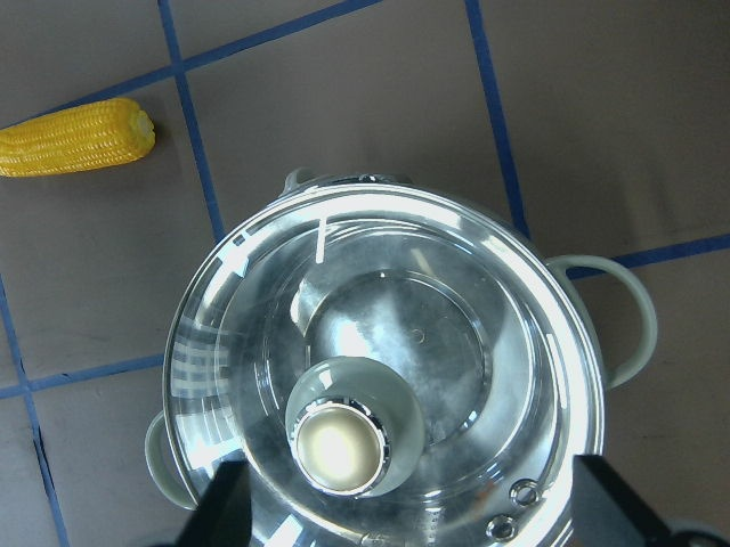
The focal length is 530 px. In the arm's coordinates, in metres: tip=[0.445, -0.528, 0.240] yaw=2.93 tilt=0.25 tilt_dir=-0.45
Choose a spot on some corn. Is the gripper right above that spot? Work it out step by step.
Corn: at (103, 133)
Going straight down, the gripper lands at: (461, 346)
Error right in the picture ≈ -0.277 m
Error up in the picture ≈ 0.165 m
Picture right, in the arm's axes = (cos(yaw), sin(yaw)) = (cos(2.93), sin(2.93)) = (-0.978, 0.210)
Picture up, in the arm's axes = (-sin(yaw), cos(yaw)) = (-0.210, -0.978)
Move = error right × picture right + error up × picture up = -0.277 × (-0.978, 0.210) + 0.165 × (-0.210, -0.978) = (0.236, -0.220) m
Goal = tip + move = (0.445, -0.528) + (0.236, -0.220) = (0.681, -0.748) m
Distance to move = √(0.236² + (-0.220)²) = 0.323 m
Lined up (within 0.02 m)? 0.323 ≥ 0.02, so no
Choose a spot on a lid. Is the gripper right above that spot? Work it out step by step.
Lid: at (361, 267)
Going straight down, the gripper lands at: (461, 346)
Error right in the picture ≈ -0.066 m
Error up in the picture ≈ 0.056 m
Picture right, in the arm's axes = (cos(yaw), sin(yaw)) = (cos(2.93), sin(2.93)) = (-0.978, 0.210)
Picture up, in the arm's axes = (-sin(yaw), cos(yaw)) = (-0.210, -0.978)
Move = error right × picture right + error up × picture up = -0.066 × (-0.978, 0.210) + 0.056 × (-0.210, -0.978) = (0.053, -0.069) m
Goal = tip + move = (0.445, -0.528) + (0.053, -0.069) = (0.498, -0.597) m
Distance to move = √(0.053² + (-0.069)²) = 0.087 m
Lined up (within 0.02 m)? 0.087 ≥ 0.02, so no
